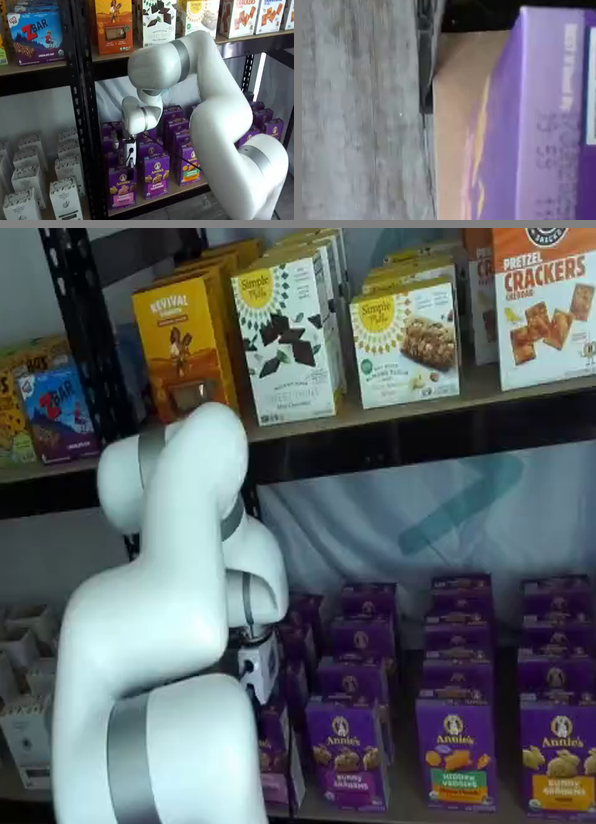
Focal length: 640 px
Q1. How far is the spot at (450,107) away from the tan shelf board at (451,148)? In cm, please.
A1. about 2.1 cm

Q2. If you stretched a string from the spot at (362,123) straight to the spot at (326,79), how long would it be? In cm, please.
A2. about 3.7 cm

Q3. How far is the tan shelf board at (451,148) from me, looking through this camera? In cm, please.
A3. about 33.4 cm

Q4. I'd like the distance from the camera to the spot at (437,145). In cm, please.
A4. about 33.7 cm

Q5. How far is the spot at (543,144) from the spot at (439,111)? In cm, please.
A5. about 20.6 cm

Q6. depth from camera for the spot at (326,79)
In cm, please.
A6. about 41.1 cm

Q7. What is the distance between the camera and the spot at (543,144)? In cm, please.
A7. about 13.4 cm

Q8. ok so the spot at (362,123) and the spot at (450,107), which one is further away from the camera in this shot
A8. the spot at (362,123)

